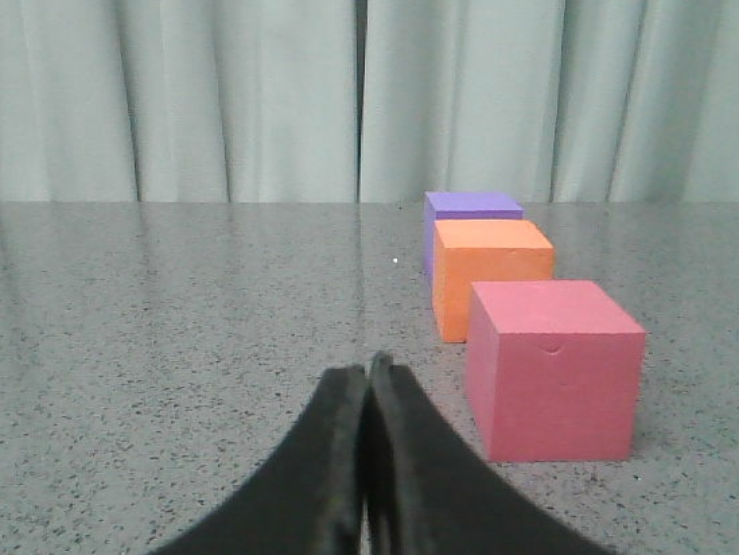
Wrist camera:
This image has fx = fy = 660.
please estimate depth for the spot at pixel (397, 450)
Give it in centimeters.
8.8
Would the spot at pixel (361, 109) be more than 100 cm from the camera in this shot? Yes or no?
No
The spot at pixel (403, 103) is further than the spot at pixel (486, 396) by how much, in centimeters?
40.7
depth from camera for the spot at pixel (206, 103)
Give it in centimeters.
68.7
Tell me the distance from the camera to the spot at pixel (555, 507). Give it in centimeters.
25.8
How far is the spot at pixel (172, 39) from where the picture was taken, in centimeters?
66.0
